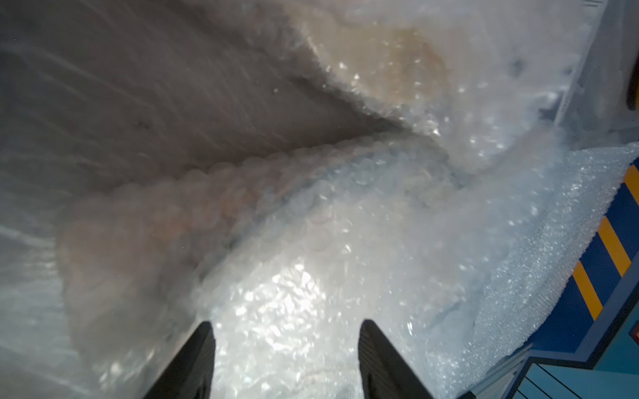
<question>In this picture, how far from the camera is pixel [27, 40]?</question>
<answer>5.9 centimetres.</answer>
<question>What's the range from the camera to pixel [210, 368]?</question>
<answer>8.0 centimetres.</answer>
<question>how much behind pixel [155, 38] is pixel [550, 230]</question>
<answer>26.7 centimetres.</answer>
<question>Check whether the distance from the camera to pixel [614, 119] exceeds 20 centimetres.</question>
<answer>Yes.</answer>
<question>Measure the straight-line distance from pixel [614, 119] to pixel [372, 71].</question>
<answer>38.8 centimetres.</answer>
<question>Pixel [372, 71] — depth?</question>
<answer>8.8 centimetres.</answer>
